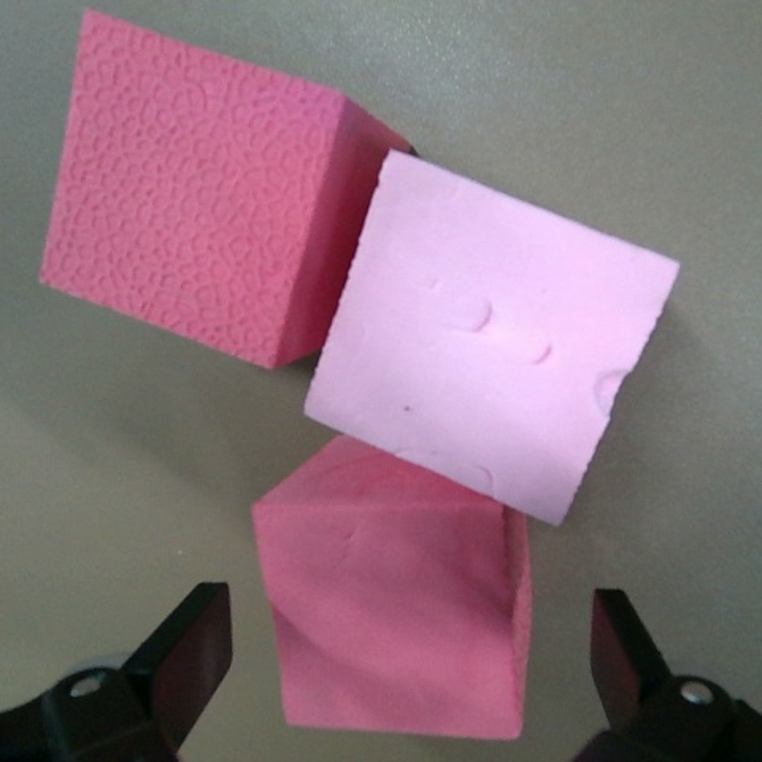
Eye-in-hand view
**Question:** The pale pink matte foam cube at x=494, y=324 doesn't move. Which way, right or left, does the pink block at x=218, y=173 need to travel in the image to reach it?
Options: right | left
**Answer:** right

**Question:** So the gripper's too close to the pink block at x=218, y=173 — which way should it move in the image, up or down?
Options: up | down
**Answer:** down

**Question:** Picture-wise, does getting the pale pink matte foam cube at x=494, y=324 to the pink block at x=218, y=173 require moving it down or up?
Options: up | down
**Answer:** up

